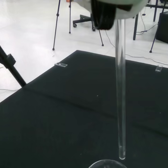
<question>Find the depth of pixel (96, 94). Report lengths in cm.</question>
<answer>~63.7 cm.</answer>
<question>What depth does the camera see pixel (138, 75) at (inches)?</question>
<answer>~28.5 in.</answer>
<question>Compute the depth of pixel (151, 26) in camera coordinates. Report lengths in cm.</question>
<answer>~352.0 cm.</answer>
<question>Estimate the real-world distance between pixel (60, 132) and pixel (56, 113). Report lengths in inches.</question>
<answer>~2.7 in.</answer>
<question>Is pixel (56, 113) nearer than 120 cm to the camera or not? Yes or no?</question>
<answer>Yes.</answer>
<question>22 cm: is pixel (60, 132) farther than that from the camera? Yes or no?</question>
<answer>Yes.</answer>
